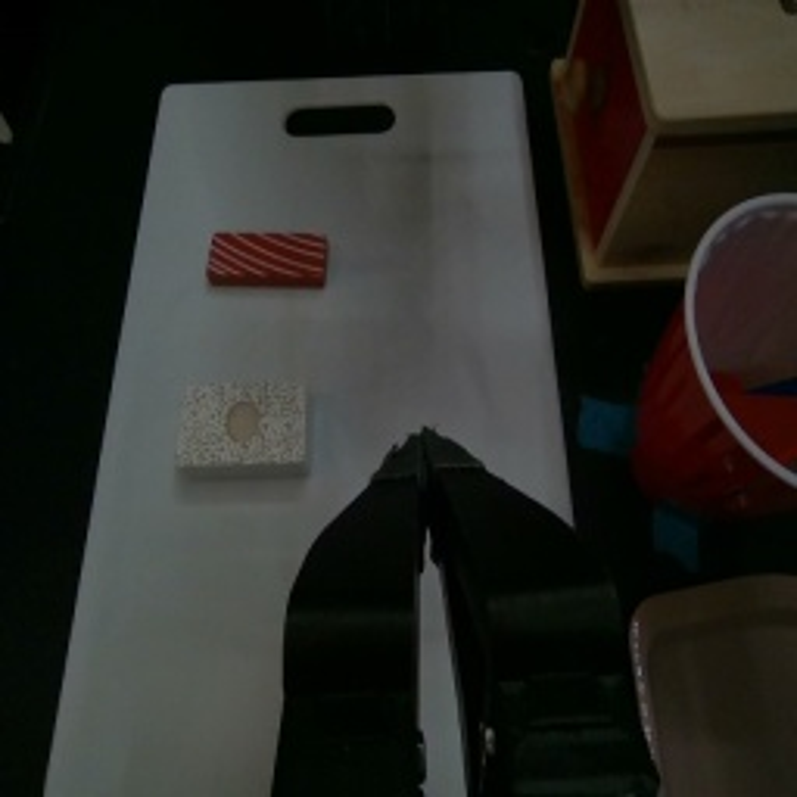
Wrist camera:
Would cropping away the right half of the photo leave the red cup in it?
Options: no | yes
no
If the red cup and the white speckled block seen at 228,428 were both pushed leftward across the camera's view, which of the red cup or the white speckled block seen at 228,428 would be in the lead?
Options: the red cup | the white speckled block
the white speckled block
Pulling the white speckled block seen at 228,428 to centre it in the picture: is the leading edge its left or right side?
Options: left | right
right
